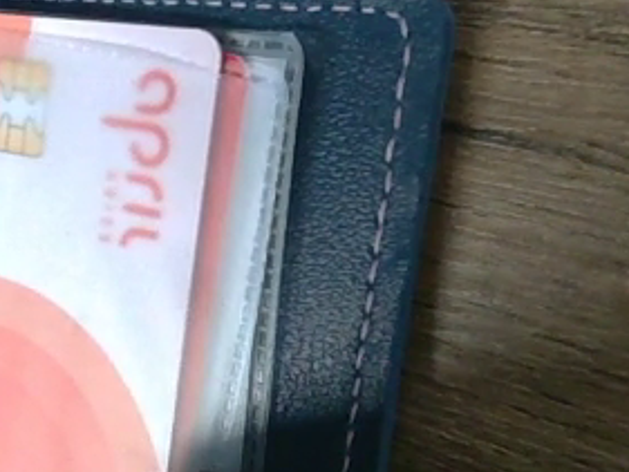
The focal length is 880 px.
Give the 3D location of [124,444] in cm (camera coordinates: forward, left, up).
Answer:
(9.6, 2.1, -2.3)

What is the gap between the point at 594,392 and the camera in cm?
8.4

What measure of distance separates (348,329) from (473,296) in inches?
0.49

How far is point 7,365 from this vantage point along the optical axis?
101 mm

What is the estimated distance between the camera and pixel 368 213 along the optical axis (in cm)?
8.7

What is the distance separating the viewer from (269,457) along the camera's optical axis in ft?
0.302

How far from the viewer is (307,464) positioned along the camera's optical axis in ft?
0.298

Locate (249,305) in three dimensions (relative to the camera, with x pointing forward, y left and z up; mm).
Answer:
(91, 7, -7)

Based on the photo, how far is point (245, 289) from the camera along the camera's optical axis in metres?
0.090

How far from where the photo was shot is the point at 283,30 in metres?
0.090

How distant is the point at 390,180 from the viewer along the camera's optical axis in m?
0.086

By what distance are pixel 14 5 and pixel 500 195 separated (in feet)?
0.216

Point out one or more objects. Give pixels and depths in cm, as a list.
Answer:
- credit cards (32, 332): 10.0 cm

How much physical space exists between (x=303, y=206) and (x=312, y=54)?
0.015 m
